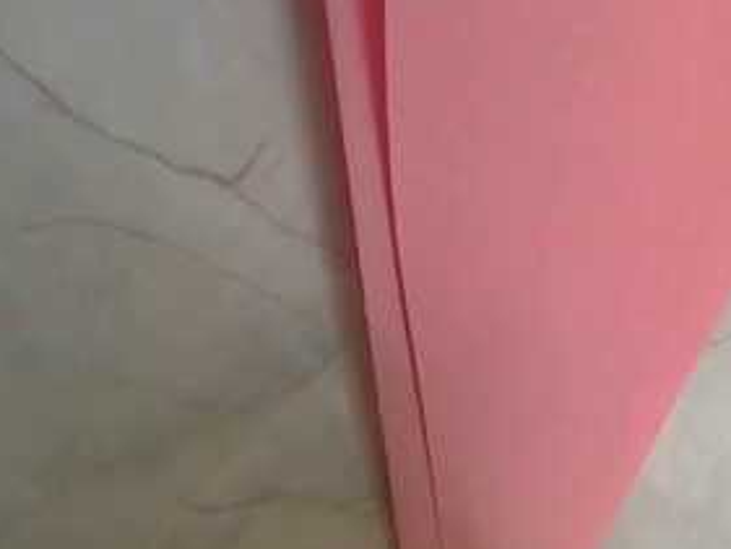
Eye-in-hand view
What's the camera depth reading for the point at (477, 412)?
81 millimetres
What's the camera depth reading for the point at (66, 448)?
66 millimetres
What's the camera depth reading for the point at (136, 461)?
68 millimetres
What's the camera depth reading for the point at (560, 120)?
80 millimetres
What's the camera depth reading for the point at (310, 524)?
76 millimetres
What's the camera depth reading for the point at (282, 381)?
73 millimetres
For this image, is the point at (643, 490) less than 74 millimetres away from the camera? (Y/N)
N
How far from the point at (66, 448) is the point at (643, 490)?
56 millimetres
